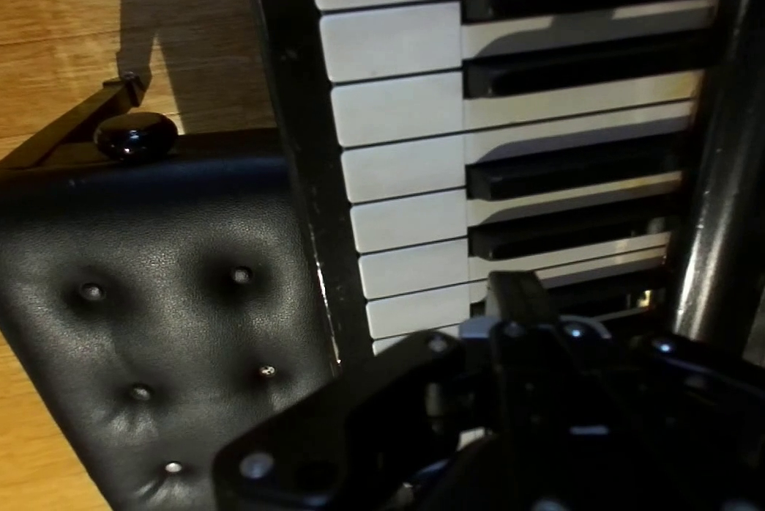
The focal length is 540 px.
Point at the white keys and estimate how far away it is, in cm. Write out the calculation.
Position in the image: (408, 166)
Opposite edges: (345, 177), (686, 127)
Apparent size = sqrt((686 - 345)^2 + (177 - 127)^2) = 345 px
Real size ≈ 14.4 cm
Distance = focal length * real size / apparent size = 540 * 14.4 / 345 = 22.5 cm
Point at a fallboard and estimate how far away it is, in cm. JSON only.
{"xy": [730, 204], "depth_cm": 21.9}
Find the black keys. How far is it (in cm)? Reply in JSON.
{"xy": [577, 166], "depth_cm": 21.6}
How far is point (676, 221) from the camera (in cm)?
24.2
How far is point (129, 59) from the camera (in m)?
0.864
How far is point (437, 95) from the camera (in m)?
0.197
